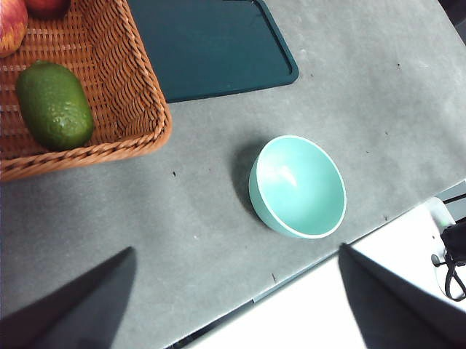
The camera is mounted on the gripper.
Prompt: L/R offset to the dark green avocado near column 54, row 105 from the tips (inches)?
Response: Left 5.8 in

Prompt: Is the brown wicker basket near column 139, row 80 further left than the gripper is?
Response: Yes

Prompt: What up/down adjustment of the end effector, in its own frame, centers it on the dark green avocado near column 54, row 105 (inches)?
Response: Up 1.2 in

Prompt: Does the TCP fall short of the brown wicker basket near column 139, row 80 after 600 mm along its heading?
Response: No

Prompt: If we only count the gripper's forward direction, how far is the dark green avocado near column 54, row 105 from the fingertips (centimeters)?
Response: 16.2 cm

